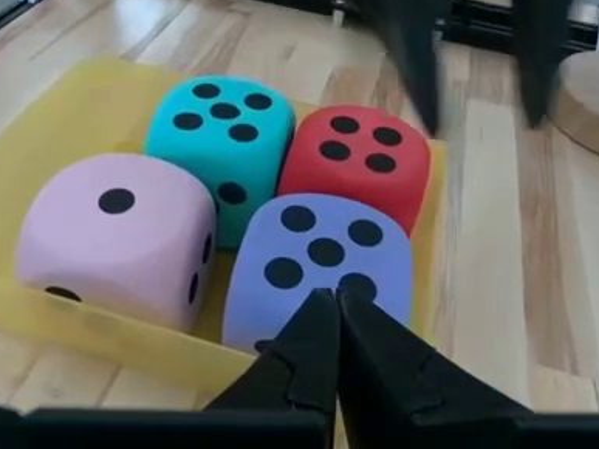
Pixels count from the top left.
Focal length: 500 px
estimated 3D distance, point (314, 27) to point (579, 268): 358 mm
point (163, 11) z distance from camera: 535 mm
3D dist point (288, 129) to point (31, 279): 158 mm
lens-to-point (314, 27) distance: 544 mm
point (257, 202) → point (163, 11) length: 353 mm
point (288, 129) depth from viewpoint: 297 mm
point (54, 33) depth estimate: 484 mm
